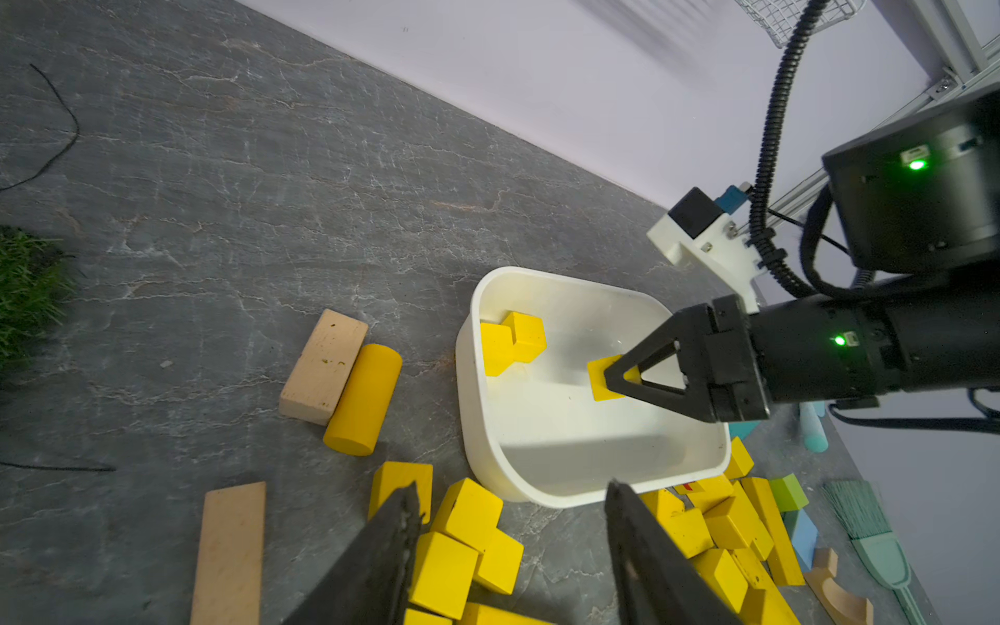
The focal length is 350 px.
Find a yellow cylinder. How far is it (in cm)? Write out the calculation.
Position in the image: (363, 398)
Endpoints: (342, 392), (387, 407)
Size in the image = √((387 - 342)² + (407 - 392)²) = 47 px
Real size ≈ 2.9 cm
Distance from the camera = focal length × real size / size in the image = 350 × 2.9 / 47 = 21.6 cm
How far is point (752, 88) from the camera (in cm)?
56.5
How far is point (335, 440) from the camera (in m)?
0.205
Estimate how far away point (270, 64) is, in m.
0.355
